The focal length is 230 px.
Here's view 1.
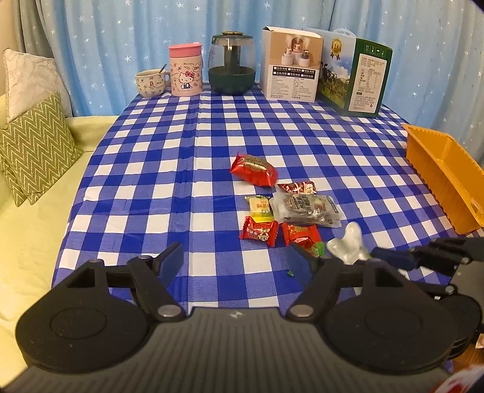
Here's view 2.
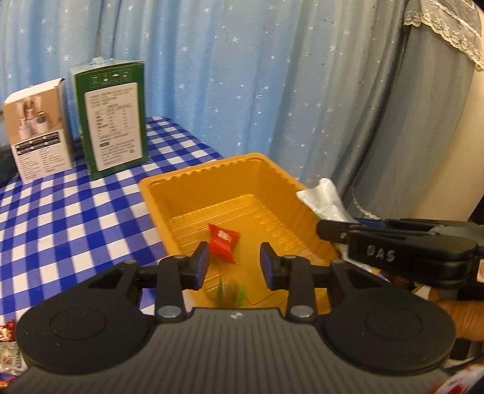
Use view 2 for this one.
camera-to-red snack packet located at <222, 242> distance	10 in
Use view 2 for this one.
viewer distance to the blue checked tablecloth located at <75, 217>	11 in
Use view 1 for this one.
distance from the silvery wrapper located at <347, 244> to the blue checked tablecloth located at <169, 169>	10 in
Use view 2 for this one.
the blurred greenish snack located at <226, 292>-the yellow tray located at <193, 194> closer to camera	the blurred greenish snack
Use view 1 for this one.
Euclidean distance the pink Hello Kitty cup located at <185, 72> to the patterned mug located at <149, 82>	4 in
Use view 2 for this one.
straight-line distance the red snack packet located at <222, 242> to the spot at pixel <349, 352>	9 in
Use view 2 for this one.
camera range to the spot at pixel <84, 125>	12 in
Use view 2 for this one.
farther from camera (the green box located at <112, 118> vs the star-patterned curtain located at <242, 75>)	the star-patterned curtain
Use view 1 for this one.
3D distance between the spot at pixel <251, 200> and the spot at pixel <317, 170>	5 in
